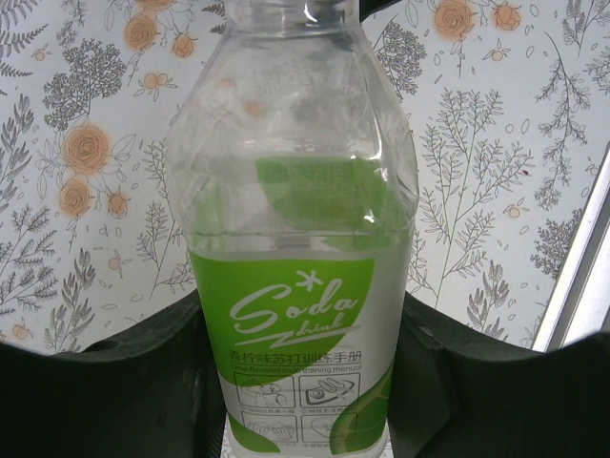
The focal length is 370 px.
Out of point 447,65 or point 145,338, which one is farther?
point 447,65

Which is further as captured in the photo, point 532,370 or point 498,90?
point 498,90

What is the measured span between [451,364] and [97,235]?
310 mm

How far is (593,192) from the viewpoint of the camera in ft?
0.880

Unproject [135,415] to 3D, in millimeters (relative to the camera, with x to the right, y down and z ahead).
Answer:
(-28, 32, 63)

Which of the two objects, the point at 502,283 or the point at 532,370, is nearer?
the point at 532,370

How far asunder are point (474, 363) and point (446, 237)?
237mm

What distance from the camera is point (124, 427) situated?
0.205ft

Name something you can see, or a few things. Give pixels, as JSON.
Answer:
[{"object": "green label", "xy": [300, 182]}]

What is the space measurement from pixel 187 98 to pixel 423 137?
19.0cm

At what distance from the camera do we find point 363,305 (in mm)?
84

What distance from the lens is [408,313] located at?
96mm

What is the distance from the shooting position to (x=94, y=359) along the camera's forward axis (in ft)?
0.195

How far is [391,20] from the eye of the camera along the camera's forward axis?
28.6 cm

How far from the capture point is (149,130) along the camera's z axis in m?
0.303

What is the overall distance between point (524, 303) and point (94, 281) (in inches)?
13.14

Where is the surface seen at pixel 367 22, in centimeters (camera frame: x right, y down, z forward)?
(5.1, -16.1, 28.8)

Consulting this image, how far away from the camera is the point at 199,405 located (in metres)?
0.096
